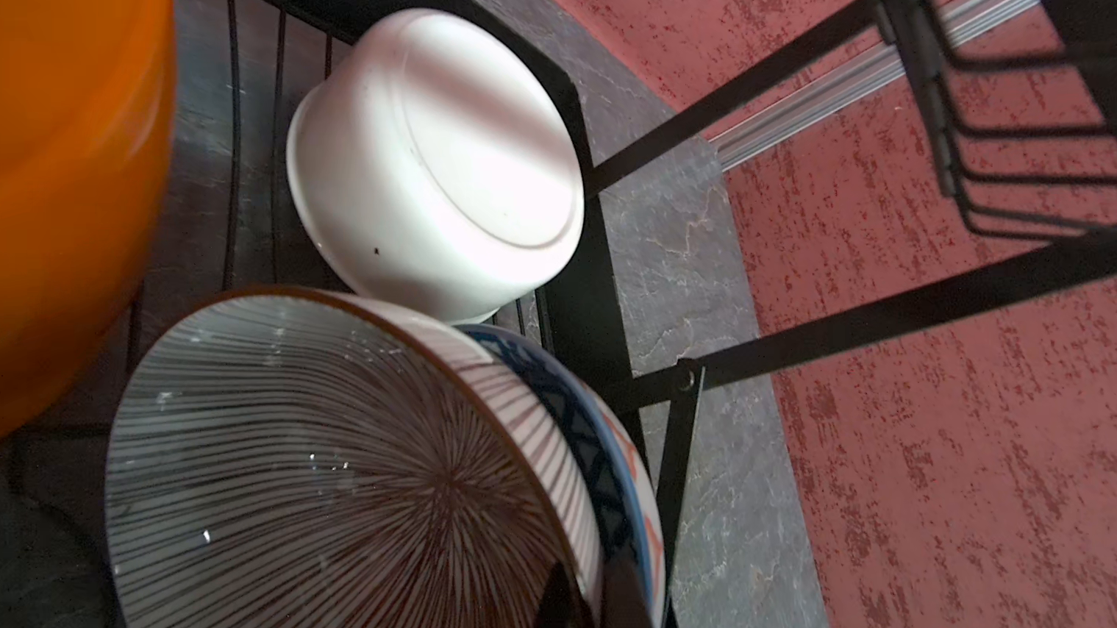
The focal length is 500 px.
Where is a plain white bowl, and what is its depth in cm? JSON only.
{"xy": [432, 159], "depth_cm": 15.3}
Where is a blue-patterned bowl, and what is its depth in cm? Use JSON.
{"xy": [614, 469], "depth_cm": 11.0}
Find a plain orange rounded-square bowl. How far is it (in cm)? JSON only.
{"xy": [30, 31], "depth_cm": 6.8}
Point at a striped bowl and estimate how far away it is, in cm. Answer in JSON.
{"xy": [349, 509], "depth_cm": 13.5}
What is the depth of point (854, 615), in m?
0.529
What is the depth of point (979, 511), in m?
0.475
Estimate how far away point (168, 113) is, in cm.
9.1
